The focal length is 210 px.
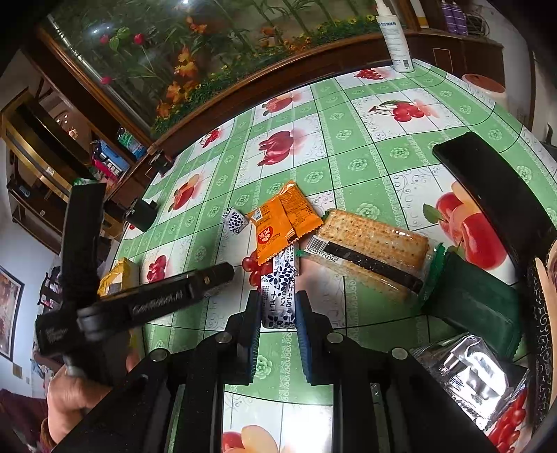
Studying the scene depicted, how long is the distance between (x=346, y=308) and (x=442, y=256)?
0.275 ft

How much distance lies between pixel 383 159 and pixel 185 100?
1.277 metres

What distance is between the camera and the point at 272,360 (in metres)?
0.154

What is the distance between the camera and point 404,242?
132 mm

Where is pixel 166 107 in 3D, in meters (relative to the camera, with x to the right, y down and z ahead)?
(-0.684, -0.838, 1.034)

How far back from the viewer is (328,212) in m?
0.178

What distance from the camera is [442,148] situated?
0.158 m

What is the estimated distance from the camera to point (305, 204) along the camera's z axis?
0.199 metres

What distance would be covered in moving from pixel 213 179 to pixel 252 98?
0.909 metres

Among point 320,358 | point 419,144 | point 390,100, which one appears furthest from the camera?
point 390,100

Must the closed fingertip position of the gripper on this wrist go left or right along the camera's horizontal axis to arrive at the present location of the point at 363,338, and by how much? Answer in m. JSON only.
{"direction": "right", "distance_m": 0.062}

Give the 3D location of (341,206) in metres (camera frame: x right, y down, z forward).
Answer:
(0.064, -0.033, 0.198)

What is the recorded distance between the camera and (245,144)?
0.370 m

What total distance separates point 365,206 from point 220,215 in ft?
0.619

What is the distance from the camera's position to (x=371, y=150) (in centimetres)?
21.4

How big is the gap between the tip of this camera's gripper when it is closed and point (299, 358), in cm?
5.9

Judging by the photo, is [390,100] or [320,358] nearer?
[320,358]

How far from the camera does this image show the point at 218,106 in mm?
1009

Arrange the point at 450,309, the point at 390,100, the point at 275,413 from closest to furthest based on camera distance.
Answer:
the point at 450,309 < the point at 275,413 < the point at 390,100

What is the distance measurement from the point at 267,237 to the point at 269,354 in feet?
0.341

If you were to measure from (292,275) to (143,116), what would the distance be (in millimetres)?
1568

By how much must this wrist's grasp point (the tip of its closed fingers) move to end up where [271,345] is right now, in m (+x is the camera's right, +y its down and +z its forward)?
(-0.004, 0.049, 0.032)

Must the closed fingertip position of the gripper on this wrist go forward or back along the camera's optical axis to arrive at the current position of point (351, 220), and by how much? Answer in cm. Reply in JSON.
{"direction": "forward", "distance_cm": 3.4}

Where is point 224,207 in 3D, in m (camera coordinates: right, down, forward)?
(-0.071, -0.046, 0.292)

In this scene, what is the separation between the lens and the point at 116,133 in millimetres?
1111

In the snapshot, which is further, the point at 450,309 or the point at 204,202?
the point at 204,202

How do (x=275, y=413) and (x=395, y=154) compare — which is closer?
(x=275, y=413)
